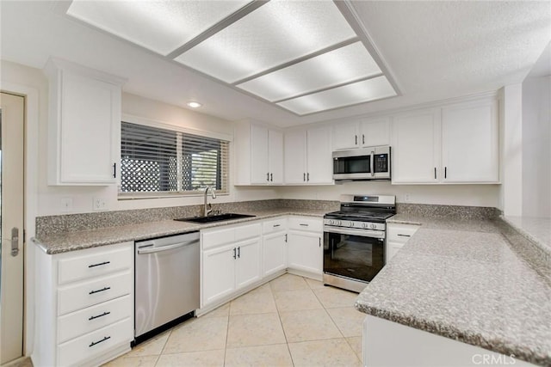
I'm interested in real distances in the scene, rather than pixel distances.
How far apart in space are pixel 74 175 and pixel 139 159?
773 millimetres

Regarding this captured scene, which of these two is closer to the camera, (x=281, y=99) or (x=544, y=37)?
(x=544, y=37)

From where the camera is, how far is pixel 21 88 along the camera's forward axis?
6.49 feet

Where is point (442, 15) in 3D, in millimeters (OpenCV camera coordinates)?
(945, -948, 1421)

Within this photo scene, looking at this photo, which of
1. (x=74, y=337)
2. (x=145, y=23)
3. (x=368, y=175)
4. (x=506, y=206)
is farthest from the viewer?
(x=368, y=175)

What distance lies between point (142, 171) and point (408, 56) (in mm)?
2717

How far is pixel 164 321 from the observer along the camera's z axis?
7.29 feet

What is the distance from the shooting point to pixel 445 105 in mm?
2854

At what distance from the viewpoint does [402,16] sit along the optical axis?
1.43 m

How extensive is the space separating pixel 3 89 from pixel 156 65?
115cm

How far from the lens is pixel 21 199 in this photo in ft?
6.49

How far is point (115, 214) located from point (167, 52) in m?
1.64

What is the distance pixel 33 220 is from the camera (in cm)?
201

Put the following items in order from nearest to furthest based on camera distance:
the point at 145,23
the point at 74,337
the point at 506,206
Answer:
1. the point at 145,23
2. the point at 74,337
3. the point at 506,206

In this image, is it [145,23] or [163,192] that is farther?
[163,192]

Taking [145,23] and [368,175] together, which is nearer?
[145,23]

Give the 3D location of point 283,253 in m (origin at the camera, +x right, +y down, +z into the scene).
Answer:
(0.12, 1.02, 3.63)

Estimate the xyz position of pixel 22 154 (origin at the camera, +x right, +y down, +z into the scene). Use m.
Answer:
(-2.01, -0.23, 2.00)

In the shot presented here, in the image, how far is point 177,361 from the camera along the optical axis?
74.5 inches

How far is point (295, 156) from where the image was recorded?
4117mm

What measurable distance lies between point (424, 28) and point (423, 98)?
143 cm

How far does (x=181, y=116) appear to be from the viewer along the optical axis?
10.2 feet

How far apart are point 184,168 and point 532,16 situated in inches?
127
